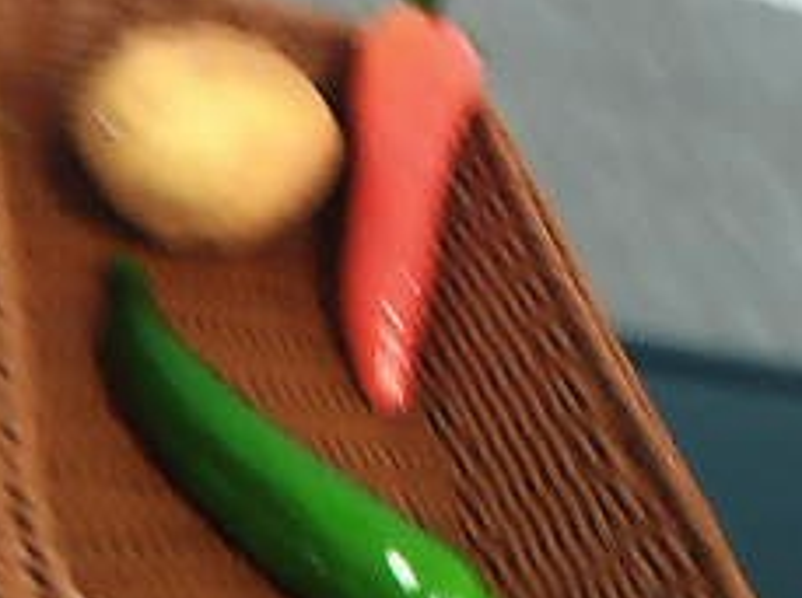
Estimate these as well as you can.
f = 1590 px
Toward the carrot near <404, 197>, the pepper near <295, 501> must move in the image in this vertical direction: up.
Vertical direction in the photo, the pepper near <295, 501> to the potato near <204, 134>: up.
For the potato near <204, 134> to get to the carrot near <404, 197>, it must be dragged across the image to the right.
